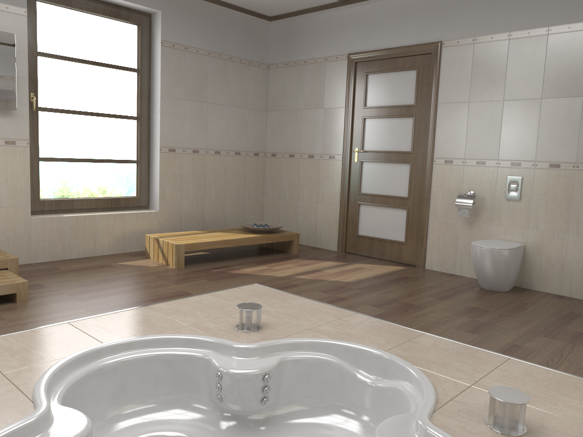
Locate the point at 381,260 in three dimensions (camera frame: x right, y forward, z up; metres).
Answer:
(0.93, 5.19, -0.44)

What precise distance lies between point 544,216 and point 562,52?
130cm

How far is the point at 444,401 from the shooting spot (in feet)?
7.10

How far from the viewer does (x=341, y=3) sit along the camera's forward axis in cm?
509

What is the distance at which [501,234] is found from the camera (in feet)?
14.3

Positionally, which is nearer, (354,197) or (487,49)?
(487,49)

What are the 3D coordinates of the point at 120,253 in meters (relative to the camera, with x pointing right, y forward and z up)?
(-1.69, 5.00, -0.35)

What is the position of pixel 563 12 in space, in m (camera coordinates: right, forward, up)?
(2.12, 3.95, 1.61)

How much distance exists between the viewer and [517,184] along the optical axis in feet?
13.9

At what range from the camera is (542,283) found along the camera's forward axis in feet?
13.7

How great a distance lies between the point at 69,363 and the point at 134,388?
410mm

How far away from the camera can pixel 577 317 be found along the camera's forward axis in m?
3.49

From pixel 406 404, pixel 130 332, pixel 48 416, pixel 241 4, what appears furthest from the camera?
pixel 241 4

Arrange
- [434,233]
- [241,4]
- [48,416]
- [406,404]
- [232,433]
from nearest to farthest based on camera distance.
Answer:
[48,416] → [406,404] → [232,433] → [434,233] → [241,4]

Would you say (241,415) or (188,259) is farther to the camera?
(188,259)

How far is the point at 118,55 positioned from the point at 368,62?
2.51 meters

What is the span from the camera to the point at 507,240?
14.2 feet

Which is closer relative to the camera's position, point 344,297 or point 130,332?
point 130,332

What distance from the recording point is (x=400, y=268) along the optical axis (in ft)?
15.9

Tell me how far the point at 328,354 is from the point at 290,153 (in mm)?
3595

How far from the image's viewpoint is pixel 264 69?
20.1 ft

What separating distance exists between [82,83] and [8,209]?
1368mm

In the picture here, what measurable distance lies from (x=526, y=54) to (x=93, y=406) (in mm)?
4046
